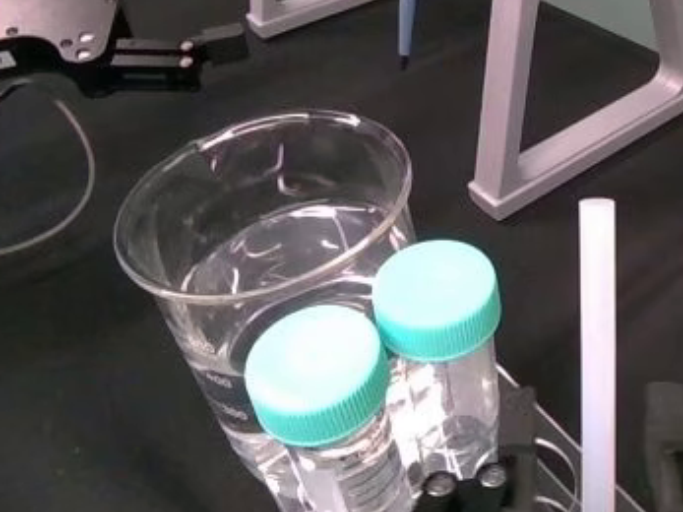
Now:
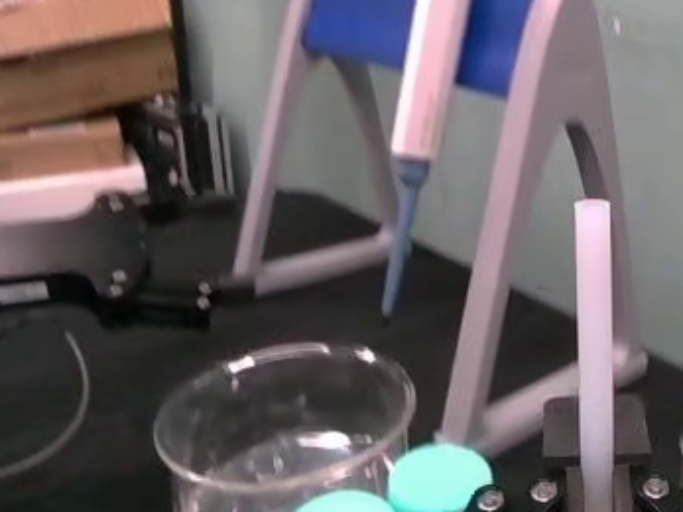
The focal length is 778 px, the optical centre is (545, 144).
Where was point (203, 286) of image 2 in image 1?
[186, 43]
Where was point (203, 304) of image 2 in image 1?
[187, 63]
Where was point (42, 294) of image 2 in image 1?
[8, 63]
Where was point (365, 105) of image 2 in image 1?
out of view
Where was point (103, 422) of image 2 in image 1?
[132, 180]
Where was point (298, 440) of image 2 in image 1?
[297, 216]
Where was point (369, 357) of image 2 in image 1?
[356, 123]
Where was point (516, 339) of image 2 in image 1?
[559, 68]
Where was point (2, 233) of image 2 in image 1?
out of view
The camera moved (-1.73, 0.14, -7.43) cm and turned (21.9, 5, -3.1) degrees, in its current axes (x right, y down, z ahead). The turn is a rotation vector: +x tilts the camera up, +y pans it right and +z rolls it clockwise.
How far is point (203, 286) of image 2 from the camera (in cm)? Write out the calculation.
Match in image 1: (186, 43)
Lens distortion: small
With the camera's turn undone = (186, 43) rotated by (-21.9, -5, 3.1) degrees = (89, 325)
Shift in x = 89 - 203 = -114 px
Pixels from centre = 89 - 545 = -456 px
Depth = (focal length · move right - pixels from centre · move ahead) / shift = (778 · (-1.73) - (-456) · (-7.43)) / (-114) = (-1345.94 - 3388.08) / (-114) = -4734.02 / (-114) = 41.5 cm
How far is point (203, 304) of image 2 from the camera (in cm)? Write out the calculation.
Match in image 1: (187, 63)
Lens distortion: small
With the camera's turn undone = (187, 63) rotated by (-21.9, -5, 3.1) degrees = (85, 346)
Shift in x = 85 - 203 = -118 px
Pixels from centre = 85 - 545 = -460 px
Depth = (focal length · move right - pixels from centre · move ahead) / shift = (778 · (-1.73) - (-460) · (-7.43)) / (-118) = (-1345.94 - 3417.8) / (-118) = -4763.74 / (-118) = 40.4 cm
